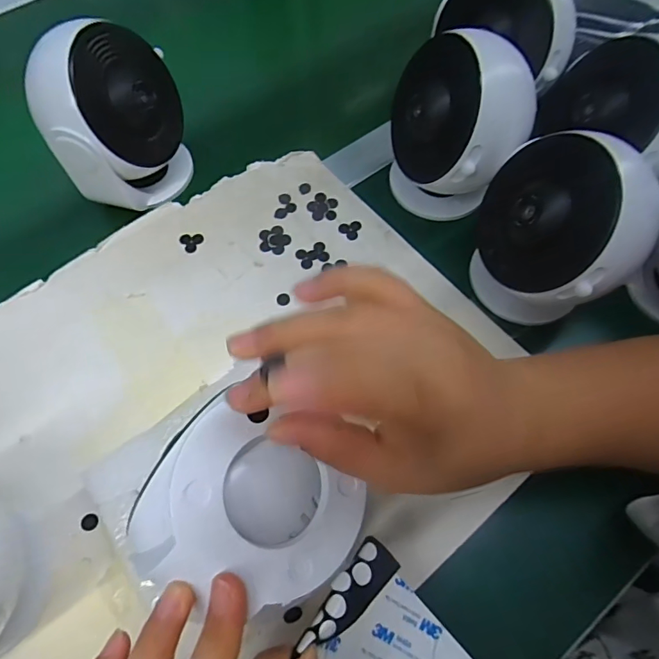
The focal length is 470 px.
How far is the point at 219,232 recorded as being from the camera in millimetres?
393

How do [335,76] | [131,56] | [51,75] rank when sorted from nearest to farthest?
1. [51,75]
2. [131,56]
3. [335,76]

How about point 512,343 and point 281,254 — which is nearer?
point 512,343

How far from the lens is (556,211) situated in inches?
11.14

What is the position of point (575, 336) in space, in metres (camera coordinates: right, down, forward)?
(0.203, 0.006, 0.378)

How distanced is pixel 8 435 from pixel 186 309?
0.477ft

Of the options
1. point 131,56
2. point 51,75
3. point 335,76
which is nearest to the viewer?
point 51,75

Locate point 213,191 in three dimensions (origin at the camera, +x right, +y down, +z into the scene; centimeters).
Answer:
(-10.0, -11.8, 40.8)

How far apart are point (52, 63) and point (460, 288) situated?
12.78 inches

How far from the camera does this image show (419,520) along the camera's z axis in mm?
292

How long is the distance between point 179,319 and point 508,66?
0.296m

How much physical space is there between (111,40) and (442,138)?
245 mm

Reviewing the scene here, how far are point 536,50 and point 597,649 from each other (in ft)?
1.330

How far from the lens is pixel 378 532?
0.919ft

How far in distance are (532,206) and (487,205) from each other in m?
0.042

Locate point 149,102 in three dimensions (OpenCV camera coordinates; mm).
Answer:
(-135, -171, 360)

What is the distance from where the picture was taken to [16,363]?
34.5cm

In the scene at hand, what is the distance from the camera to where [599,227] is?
0.861 ft

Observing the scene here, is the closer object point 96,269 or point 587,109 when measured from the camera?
point 587,109

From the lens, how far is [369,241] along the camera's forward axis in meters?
0.388

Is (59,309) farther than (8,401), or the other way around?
(59,309)

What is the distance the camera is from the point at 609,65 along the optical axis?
12.62 inches

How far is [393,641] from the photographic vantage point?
0.792 feet
